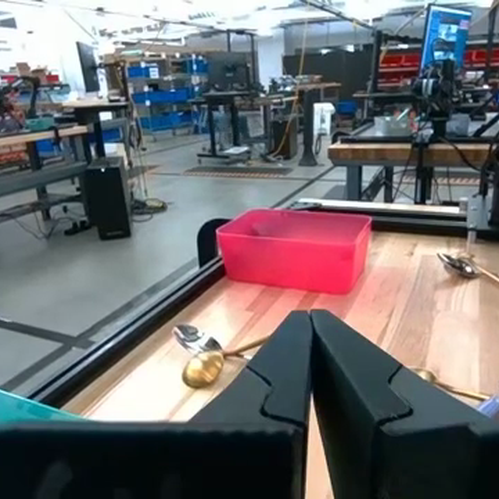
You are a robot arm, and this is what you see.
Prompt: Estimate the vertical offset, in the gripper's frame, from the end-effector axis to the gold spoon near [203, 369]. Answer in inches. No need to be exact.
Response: Down by 7 in

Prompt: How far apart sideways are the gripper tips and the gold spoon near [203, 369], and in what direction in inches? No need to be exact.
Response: Left by 3 in

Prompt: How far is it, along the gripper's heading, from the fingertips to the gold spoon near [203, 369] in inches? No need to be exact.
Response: About 10 in

